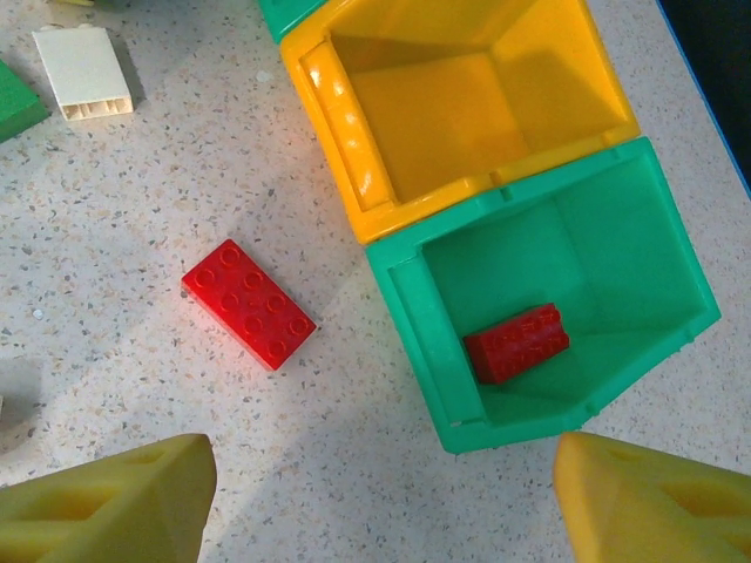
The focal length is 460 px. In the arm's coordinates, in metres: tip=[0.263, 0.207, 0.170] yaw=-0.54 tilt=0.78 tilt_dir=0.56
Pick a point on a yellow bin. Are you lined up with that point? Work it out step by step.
Yellow bin: pixel (343, 129)
Going straight down, the gripper lands at: (255, 416)
Error right in the image ≈ 0.030 m
Error up in the image ≈ 0.148 m
Image right, in the arm's axes = (cos(yaw), sin(yaw)) = (cos(-0.54), sin(-0.54)) = (0.858, -0.514)
Image up, in the arm's axes = (-sin(yaw), cos(yaw)) = (0.514, 0.858)
Move = error right × image right + error up × image up = 0.030 × (0.858, -0.514) + 0.148 × (0.514, 0.858) = (0.102, 0.112) m
Target = tip + move = (0.263, 0.207) + (0.102, 0.112) = (0.365, 0.319) m
Length of the move = √(0.102² + 0.112²) = 0.151 m
Lined up (within 0.02 m)? 0.151 ≥ 0.02, so no
